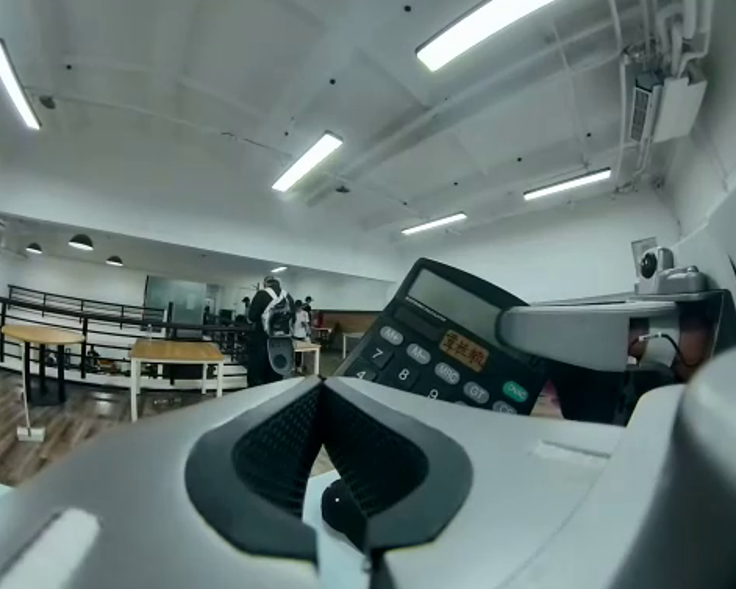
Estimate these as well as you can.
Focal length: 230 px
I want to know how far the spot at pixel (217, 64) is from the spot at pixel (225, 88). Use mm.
It comes to 312 mm.
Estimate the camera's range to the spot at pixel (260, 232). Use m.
I'd say 3.552 m.
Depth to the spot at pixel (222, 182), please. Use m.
The depth is 3.033 m.
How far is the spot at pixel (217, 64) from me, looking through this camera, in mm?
1367 mm from the camera.
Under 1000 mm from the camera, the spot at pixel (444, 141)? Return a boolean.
false
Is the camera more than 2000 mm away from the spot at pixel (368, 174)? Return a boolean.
true
